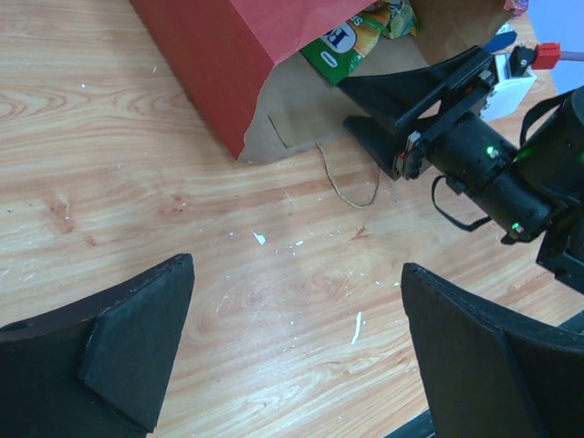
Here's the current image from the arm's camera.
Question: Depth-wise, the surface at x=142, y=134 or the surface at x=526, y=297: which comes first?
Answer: The surface at x=142, y=134, I think.

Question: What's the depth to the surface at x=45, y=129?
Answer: The camera is 12 inches from the surface at x=45, y=129.

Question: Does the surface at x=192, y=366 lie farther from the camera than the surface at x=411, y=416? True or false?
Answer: false

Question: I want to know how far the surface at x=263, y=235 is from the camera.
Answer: It's about 14 inches away.

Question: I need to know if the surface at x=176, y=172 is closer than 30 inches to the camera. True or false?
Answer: true

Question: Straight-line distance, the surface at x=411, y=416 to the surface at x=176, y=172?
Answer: Estimated: 14 inches.

